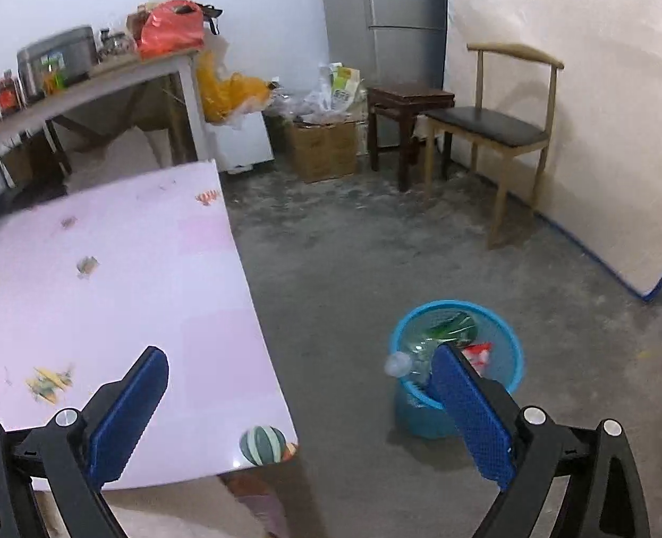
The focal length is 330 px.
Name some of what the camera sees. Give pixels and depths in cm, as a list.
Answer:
- blue bin [506, 333]: 55.2 cm

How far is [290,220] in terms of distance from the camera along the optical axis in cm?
130.5

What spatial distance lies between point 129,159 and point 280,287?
3.004 feet

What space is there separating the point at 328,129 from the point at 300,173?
27.8 cm

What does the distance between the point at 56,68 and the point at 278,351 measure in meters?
0.994

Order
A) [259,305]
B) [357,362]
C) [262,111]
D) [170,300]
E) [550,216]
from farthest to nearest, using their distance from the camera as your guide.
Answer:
[262,111], [550,216], [259,305], [357,362], [170,300]

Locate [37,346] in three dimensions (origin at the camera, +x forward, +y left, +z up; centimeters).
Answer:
(23.5, 30.7, -8.7)

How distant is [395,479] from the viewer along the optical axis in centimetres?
54.7

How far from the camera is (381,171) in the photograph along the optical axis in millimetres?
1616

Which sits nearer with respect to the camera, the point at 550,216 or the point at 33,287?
the point at 33,287

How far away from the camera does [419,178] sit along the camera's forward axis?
1.531m

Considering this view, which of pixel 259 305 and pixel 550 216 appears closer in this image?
pixel 259 305

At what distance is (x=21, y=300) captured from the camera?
0.289 metres

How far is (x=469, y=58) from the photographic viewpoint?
1.297 m

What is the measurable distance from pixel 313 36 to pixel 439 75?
2.918 ft

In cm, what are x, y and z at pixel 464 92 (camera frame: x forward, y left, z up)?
(142.9, -71.9, 90.6)

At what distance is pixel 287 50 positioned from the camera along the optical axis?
1814 millimetres

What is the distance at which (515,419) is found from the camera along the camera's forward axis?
0.070m
